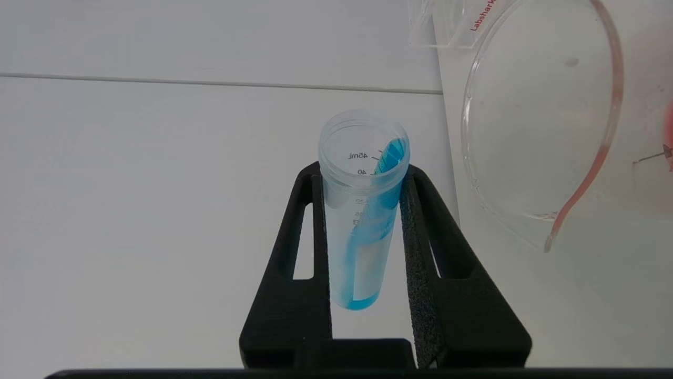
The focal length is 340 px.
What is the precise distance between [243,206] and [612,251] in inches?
12.57

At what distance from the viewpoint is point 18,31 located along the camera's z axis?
402mm

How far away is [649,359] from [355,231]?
204 mm

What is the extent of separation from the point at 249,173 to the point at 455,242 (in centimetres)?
32.0

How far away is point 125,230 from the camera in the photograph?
35.1cm

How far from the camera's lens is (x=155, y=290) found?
0.337 m

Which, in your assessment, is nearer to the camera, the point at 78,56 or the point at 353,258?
the point at 353,258

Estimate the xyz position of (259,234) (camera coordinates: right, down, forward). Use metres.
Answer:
(-0.078, 0.051, 0.364)

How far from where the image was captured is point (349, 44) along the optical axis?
444 millimetres

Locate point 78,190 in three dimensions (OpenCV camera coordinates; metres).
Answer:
(-0.272, 0.004, 0.358)

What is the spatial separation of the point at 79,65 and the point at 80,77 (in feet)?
0.050

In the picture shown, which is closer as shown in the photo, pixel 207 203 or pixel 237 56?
pixel 207 203

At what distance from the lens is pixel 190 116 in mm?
394

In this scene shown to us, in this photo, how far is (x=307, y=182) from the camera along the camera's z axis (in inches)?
4.87

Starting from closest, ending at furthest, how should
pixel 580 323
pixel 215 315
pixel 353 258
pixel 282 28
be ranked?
pixel 353 258, pixel 580 323, pixel 215 315, pixel 282 28

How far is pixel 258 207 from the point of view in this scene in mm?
372

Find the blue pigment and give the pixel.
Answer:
[386, 168]

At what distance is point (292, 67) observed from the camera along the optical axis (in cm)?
42.5
